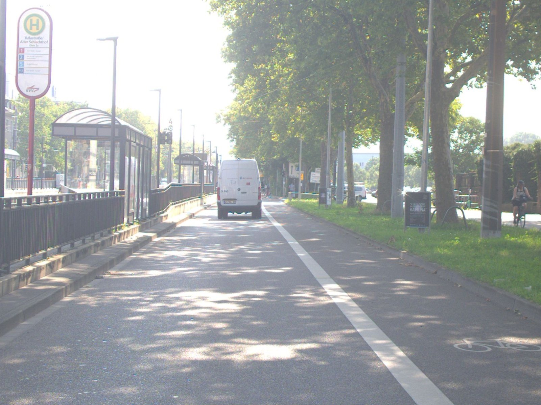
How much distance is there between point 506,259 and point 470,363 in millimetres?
10269

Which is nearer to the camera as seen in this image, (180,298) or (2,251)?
(2,251)

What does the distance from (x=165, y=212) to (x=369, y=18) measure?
13.4 m

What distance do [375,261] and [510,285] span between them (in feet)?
21.9

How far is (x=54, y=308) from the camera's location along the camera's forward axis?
13.6 m

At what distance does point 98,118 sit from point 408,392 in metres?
27.2

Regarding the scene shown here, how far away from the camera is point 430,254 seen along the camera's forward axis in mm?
21593

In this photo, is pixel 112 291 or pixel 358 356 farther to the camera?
pixel 112 291

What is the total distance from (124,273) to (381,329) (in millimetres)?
8075

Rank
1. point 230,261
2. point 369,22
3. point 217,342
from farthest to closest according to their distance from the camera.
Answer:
1. point 369,22
2. point 230,261
3. point 217,342

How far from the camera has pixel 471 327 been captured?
11.8 meters

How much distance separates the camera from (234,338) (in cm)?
1093

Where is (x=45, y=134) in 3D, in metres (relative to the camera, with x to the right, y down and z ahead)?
(-3.43, -1.04, 17.66)

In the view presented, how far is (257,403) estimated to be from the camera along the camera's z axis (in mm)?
7853

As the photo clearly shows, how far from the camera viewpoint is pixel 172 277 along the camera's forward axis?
59.7ft

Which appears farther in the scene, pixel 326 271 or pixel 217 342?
pixel 326 271

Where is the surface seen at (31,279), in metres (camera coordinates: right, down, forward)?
(-3.05, 0.98, 14.78)

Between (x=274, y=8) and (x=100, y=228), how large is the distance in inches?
646

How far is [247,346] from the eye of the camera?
10.5 metres

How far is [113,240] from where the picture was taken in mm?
23616

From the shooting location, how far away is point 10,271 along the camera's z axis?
45.6ft

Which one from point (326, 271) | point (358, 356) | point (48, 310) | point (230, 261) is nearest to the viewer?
point (358, 356)

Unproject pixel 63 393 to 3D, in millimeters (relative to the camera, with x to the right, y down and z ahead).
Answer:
(-1466, 1348, 8187)
